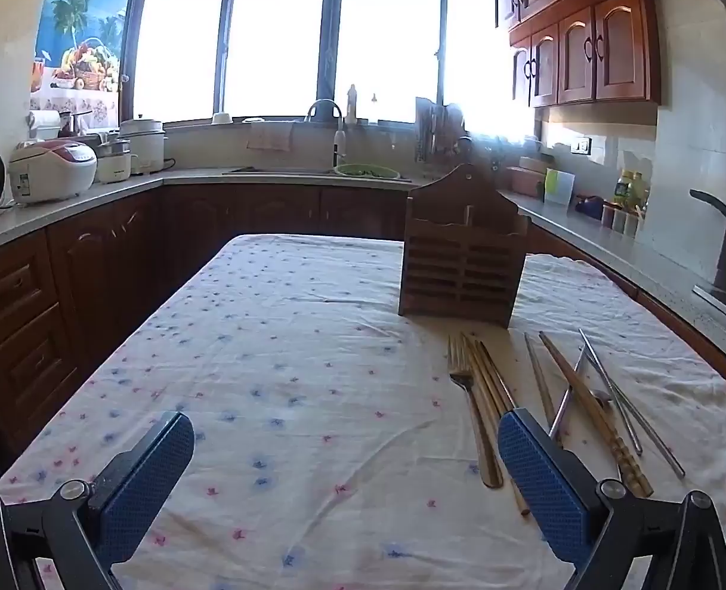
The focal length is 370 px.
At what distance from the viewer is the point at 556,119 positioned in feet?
5.833

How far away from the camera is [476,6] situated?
66.74 inches

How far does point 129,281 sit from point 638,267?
1.608 metres

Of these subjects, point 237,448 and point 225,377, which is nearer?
point 237,448

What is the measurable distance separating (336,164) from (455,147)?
607mm

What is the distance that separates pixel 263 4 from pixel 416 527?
254.2 cm

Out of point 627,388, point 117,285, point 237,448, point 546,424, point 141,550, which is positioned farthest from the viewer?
point 117,285

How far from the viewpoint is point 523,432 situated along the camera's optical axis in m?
0.091

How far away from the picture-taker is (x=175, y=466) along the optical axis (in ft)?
0.264

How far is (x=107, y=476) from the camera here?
0.191ft

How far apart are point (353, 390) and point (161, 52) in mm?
2563

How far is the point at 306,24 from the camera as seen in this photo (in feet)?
5.800

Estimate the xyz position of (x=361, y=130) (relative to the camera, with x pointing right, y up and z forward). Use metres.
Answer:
(-0.002, 0.878, 1.838)

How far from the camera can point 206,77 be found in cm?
185.5

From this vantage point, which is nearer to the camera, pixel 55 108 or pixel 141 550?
pixel 141 550

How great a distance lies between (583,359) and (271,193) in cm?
133.2

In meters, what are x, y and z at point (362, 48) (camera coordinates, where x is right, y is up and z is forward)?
(0.016, 1.460, 1.832)

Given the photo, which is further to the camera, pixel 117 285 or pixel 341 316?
pixel 117 285

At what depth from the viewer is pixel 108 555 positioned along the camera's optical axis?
0.045 metres

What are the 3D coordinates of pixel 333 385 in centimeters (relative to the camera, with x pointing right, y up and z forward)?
(-2.5, -7.6, 30.4)

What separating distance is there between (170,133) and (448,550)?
2333 millimetres

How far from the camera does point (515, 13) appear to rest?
1.329 metres

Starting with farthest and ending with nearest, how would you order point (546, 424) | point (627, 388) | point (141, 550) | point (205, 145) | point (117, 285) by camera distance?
point (205, 145) > point (117, 285) > point (627, 388) > point (546, 424) > point (141, 550)
